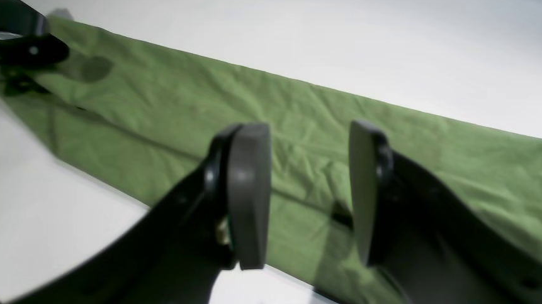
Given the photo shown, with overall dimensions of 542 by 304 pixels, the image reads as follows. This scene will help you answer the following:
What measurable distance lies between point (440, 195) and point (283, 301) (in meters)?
0.235

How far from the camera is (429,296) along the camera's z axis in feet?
0.227

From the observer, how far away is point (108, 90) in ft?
1.274

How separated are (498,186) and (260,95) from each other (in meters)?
0.244

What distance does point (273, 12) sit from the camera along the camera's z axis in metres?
0.412

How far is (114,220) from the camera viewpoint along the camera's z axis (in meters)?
0.327

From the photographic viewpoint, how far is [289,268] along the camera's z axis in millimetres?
288

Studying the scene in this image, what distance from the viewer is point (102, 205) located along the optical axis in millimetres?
336

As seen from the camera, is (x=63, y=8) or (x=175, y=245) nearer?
(x=175, y=245)

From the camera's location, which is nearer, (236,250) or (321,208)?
(236,250)

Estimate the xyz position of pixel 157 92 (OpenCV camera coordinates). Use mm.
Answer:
(-118, -63, 381)

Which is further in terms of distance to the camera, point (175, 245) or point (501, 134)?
point (501, 134)

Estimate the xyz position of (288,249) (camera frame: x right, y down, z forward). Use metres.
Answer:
(0.016, 0.084, 0.295)

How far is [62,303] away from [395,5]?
0.430 m

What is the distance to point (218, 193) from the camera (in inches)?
3.44

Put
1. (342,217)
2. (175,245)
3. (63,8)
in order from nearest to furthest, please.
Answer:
(175,245), (342,217), (63,8)

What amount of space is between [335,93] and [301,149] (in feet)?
0.239

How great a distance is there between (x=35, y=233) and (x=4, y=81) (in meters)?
0.190

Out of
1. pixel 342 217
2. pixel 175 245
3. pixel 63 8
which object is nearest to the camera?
pixel 175 245

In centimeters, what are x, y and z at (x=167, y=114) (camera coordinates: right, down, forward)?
(-10.4, -3.9, 36.7)

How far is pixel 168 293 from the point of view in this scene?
0.067 m

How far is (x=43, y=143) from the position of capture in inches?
14.59

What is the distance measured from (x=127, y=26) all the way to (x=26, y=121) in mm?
151
